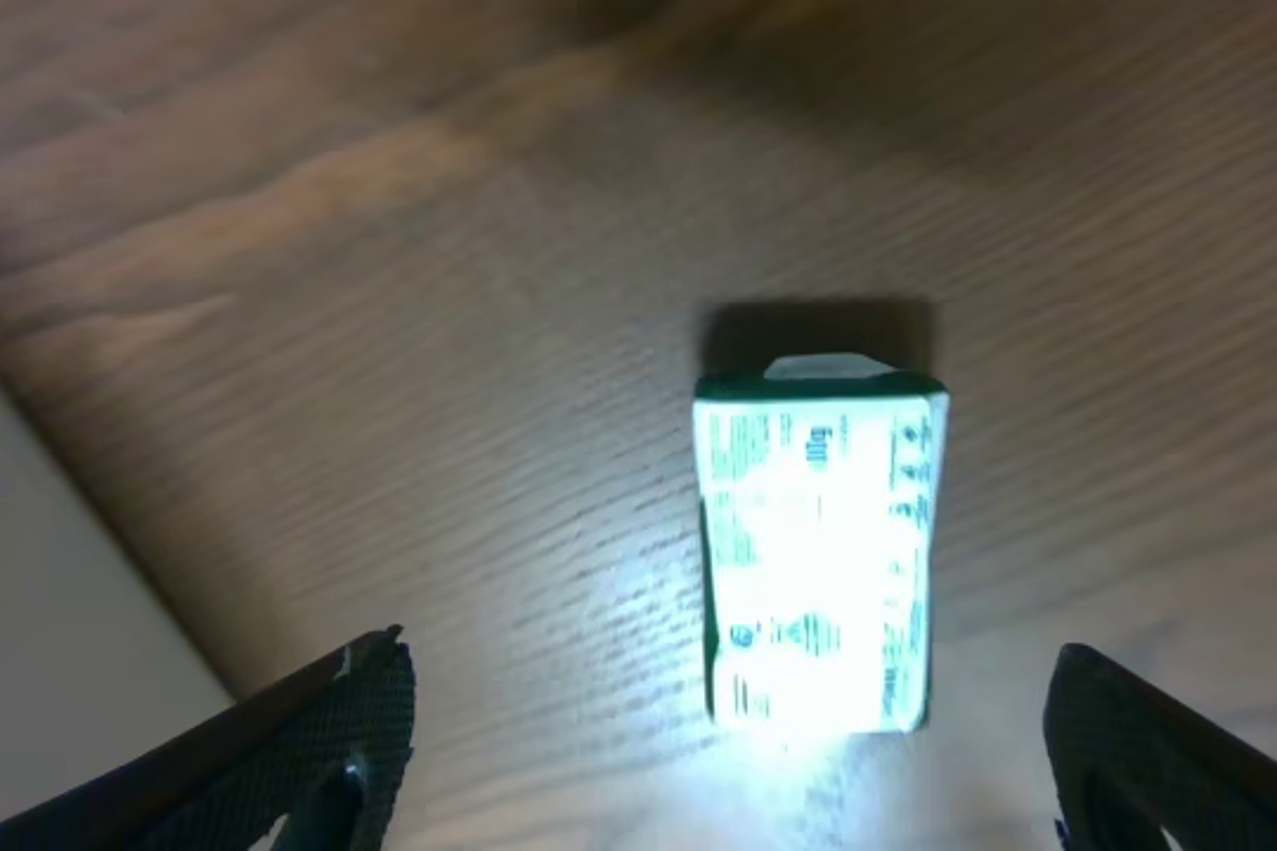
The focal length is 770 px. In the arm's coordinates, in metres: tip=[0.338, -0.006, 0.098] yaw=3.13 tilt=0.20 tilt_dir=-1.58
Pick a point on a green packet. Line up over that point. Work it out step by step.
Green packet: pixel (819, 433)
Going straight down, the gripper lands at: (723, 498)
Error right in the image ≈ 0.021 m
Error up in the image ≈ 0.015 m
Image right, in the arm's axes = (cos(yaw), sin(yaw)) = (cos(3.13), sin(3.13)) = (-1.000, 0.012)
Image up, in the arm's axes = (-sin(yaw), cos(yaw)) = (-0.012, -1.000)
Move = error right * image right + error up * image up = 0.021 * (-1.000, 0.012) + 0.015 * (-0.012, -1.000) = (-0.021, -0.015) m
Goal = tip + move = (0.338, -0.006) + (-0.021, -0.015) = (0.317, -0.021) m
Length of the move = sqrt((-0.021)^2 + (-0.015)^2) = 0.026 m
Already lined up (within 0.02 m)? 0.026 >= 0.02, so no
